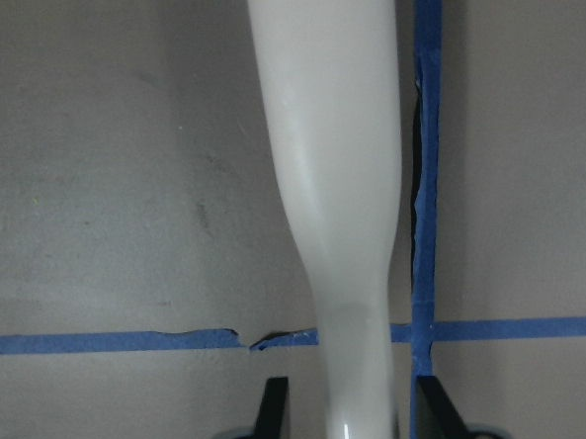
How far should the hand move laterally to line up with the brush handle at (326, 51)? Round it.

1cm left

